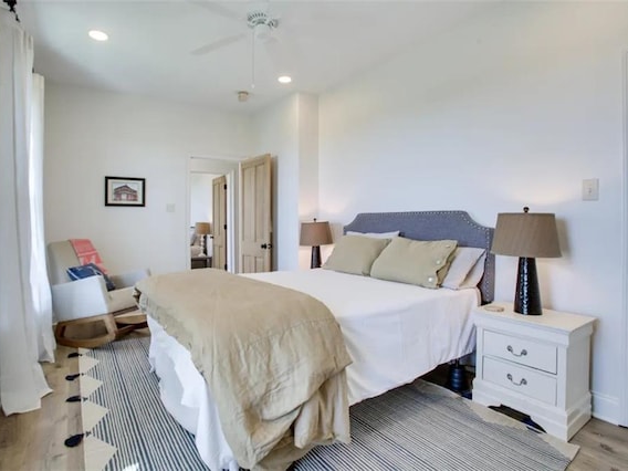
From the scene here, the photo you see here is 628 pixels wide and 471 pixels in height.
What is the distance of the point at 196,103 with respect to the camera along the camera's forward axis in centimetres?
490

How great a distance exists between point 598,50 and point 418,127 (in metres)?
1.34

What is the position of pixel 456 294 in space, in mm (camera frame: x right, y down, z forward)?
(932, 387, 2401)

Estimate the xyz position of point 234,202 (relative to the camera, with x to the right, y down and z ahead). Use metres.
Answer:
(-1.26, -0.52, 6.01)

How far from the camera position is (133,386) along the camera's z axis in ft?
8.37

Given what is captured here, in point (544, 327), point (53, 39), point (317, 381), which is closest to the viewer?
point (317, 381)

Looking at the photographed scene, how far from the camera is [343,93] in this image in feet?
13.4

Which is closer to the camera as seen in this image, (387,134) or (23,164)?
(23,164)

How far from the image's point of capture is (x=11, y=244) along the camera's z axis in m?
2.27

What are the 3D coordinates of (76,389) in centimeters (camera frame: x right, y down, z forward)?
(-156, 102, 250)

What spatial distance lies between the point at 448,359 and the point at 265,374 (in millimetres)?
1315

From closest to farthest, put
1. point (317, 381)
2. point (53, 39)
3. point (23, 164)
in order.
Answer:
point (317, 381)
point (23, 164)
point (53, 39)

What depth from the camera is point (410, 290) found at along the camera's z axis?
2442mm

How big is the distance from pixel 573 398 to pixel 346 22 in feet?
9.55

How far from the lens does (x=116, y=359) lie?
305 cm

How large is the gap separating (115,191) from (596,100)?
186 inches

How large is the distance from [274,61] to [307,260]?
7.14 ft

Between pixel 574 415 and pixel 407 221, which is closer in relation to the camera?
pixel 574 415

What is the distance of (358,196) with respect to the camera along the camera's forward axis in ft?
12.7

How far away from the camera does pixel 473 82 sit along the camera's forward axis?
110 inches

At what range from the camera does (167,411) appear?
219 centimetres

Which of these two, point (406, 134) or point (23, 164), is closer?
point (23, 164)

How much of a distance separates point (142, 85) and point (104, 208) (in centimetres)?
150
